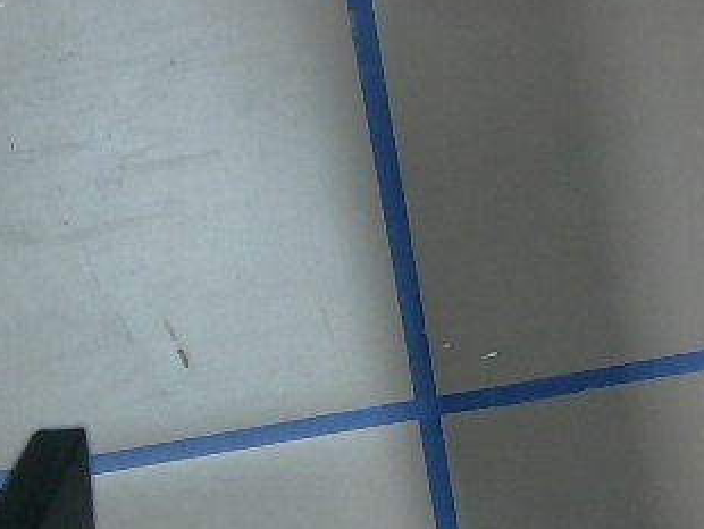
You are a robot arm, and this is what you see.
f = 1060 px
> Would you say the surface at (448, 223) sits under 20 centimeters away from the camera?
No.
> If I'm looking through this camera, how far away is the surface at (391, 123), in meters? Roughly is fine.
0.43 meters.
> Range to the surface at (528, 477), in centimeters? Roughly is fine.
50 centimeters.
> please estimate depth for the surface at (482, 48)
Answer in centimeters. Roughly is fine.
42 centimeters.
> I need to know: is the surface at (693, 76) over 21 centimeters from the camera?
Yes.
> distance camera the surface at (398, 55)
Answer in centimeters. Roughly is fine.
42 centimeters.
